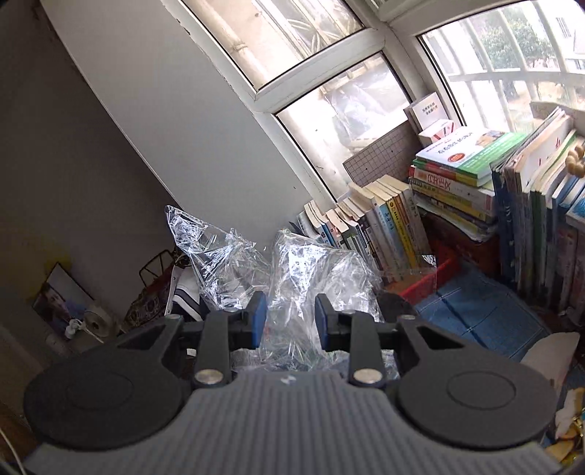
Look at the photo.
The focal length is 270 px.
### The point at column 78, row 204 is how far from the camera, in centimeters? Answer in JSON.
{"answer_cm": 139.2}

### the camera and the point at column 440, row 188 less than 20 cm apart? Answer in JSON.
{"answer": false}

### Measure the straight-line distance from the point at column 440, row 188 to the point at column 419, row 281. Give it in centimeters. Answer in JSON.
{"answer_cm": 20.6}

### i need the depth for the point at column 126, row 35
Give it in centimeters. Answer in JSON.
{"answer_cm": 49.7}

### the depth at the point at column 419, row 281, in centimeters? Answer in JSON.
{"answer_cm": 54.2}

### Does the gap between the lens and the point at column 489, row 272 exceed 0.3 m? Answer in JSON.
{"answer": true}

